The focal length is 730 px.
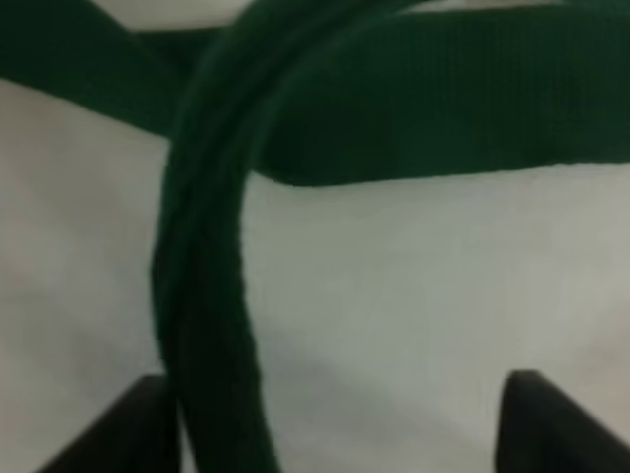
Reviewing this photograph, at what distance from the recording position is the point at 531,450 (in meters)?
0.107

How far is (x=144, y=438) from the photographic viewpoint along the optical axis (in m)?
0.101

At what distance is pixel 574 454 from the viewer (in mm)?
93

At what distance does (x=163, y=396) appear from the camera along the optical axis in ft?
0.364

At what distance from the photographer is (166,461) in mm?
113

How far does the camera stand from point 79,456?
94mm
